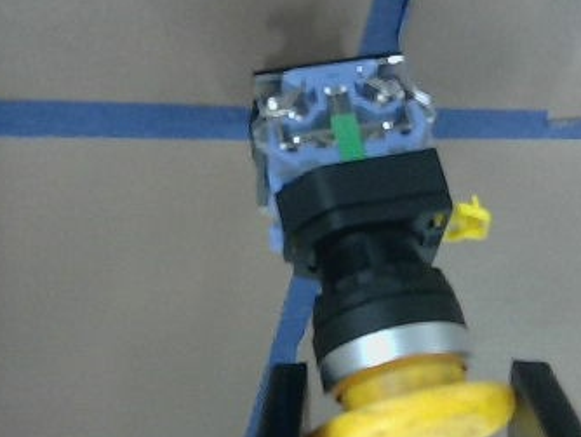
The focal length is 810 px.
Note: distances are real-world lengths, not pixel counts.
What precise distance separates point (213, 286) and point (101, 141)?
6.2 centimetres

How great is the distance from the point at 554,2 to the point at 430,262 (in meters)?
0.07

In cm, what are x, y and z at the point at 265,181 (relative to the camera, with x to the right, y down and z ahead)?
(-0.5, -0.8, 17.7)

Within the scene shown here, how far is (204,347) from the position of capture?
10.08 inches

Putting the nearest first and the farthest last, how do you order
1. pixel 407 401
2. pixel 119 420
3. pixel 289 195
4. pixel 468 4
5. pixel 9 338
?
pixel 407 401 < pixel 289 195 < pixel 468 4 < pixel 9 338 < pixel 119 420

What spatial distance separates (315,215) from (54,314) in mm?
105

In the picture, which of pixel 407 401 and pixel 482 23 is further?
pixel 482 23

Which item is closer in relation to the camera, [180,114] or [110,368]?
[180,114]

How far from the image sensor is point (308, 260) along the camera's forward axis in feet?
0.54

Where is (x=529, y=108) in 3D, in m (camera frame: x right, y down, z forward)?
(0.063, -0.029, 0.211)

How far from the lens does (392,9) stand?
179mm

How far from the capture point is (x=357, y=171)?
15.7 centimetres

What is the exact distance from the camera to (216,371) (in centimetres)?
26.7

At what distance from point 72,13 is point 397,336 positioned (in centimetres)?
9.0

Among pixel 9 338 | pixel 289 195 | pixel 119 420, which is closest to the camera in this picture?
pixel 289 195

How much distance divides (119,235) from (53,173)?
2.7 centimetres

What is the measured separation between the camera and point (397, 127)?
6.53 inches

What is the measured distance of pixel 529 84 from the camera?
204 millimetres

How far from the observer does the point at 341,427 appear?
0.14m

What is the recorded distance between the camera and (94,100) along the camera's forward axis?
0.18 m

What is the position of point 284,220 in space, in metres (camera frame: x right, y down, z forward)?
(-0.001, 0.000, 0.161)

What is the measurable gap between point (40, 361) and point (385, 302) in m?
0.14

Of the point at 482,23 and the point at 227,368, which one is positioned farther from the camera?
the point at 227,368
